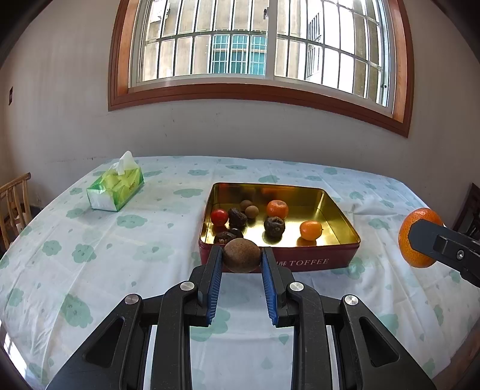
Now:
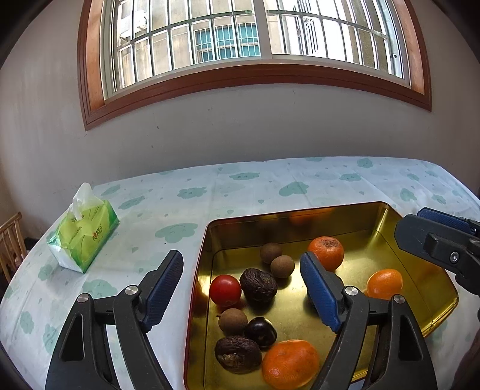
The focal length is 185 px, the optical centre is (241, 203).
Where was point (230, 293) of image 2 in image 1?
[222, 217]
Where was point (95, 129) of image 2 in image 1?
[118, 111]
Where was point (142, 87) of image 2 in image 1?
[164, 86]
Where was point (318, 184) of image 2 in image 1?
[286, 179]
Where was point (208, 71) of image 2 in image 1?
[220, 84]
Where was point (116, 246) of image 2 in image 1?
[144, 197]
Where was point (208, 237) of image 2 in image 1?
[213, 190]
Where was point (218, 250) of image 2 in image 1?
[216, 202]
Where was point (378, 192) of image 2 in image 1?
[330, 189]
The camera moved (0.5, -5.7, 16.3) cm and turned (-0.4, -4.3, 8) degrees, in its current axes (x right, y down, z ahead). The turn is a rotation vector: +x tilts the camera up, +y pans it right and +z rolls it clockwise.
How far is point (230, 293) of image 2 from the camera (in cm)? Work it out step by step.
Match in image 1: (222, 217)
Lens distortion: too large to triangulate
Estimated depth ≈ 15.0 cm
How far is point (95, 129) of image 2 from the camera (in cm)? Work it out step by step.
Match in image 1: (118, 111)
Lens distortion: too large to triangulate
Estimated depth ≈ 53.9 cm
